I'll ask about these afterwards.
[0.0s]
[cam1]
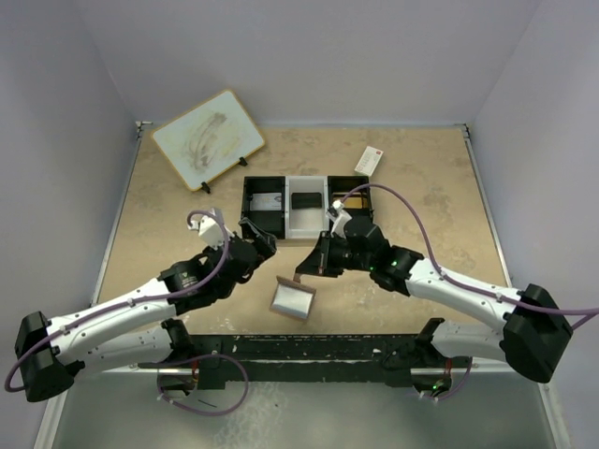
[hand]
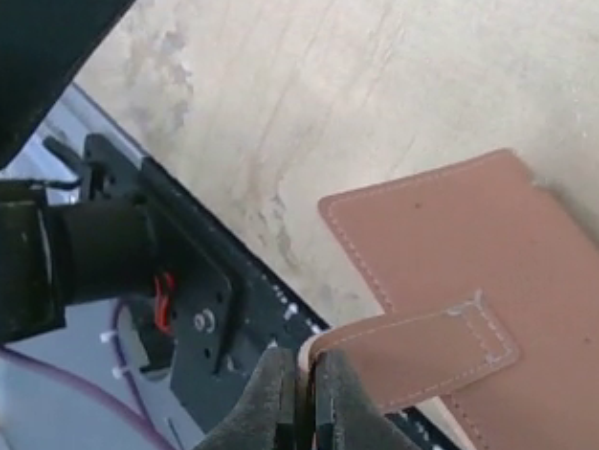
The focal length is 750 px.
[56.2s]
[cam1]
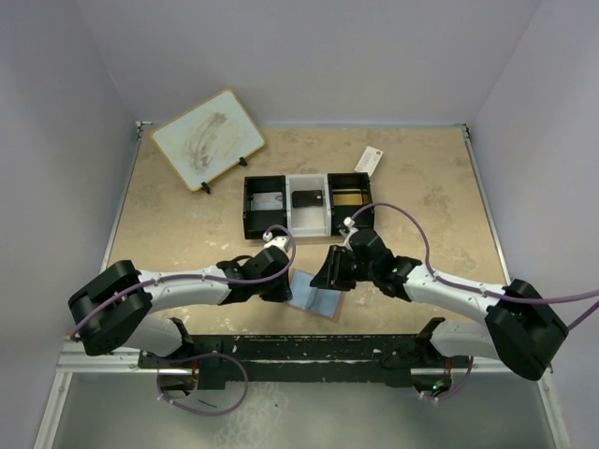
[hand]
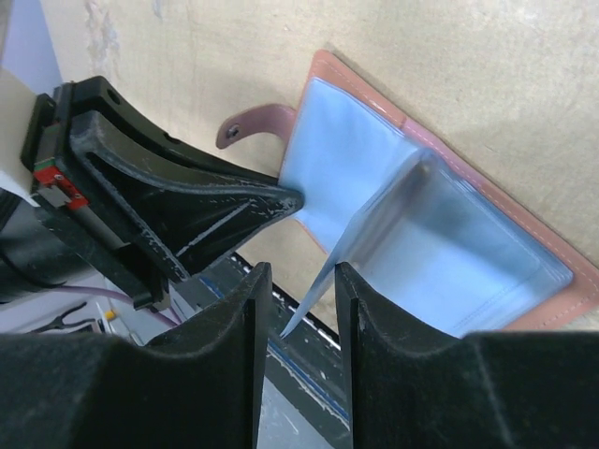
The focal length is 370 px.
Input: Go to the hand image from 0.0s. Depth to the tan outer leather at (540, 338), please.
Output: 202 millimetres.
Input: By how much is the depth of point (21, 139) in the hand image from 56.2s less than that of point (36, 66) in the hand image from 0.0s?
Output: 81 millimetres.
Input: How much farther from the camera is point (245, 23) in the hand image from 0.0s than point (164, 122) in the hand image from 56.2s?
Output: 53 millimetres.
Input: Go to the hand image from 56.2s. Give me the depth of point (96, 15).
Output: 365 millimetres.
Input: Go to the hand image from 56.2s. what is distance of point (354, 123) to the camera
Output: 175 millimetres.
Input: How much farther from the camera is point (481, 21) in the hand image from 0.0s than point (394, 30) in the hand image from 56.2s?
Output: 125 millimetres.
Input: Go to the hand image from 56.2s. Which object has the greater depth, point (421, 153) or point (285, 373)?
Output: Point (285, 373).
